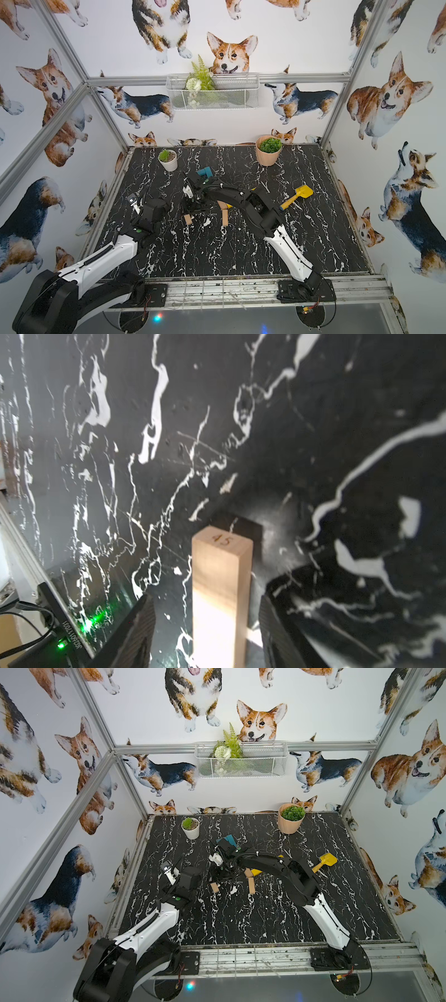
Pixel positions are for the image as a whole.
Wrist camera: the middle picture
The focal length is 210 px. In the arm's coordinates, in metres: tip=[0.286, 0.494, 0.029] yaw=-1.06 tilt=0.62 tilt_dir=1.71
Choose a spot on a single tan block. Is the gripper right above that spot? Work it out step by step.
Single tan block: pixel (221, 587)
Going straight down, the gripper lands at: (209, 604)
Gap right in the picture ≈ 0.008 m
Gap up in the picture ≈ 0.014 m
Picture right, in the arm's axes = (cos(yaw), sin(yaw)) = (cos(-1.06), sin(-1.06)) = (0.489, -0.872)
Picture up, in the arm's axes = (-sin(yaw), cos(yaw)) = (0.872, 0.489)
Move = gap right × picture right + gap up × picture up = 0.008 × (0.489, -0.872) + 0.014 × (0.872, 0.489) = (0.016, 0.000) m
New position = tip + move = (0.286, 0.494) + (0.016, 0.000) = (0.302, 0.494) m
Distance to move = √(0.016² + 0.000²) = 0.016 m
Lined up (within 0.02 m)? 0.016 < 0.02, so yes
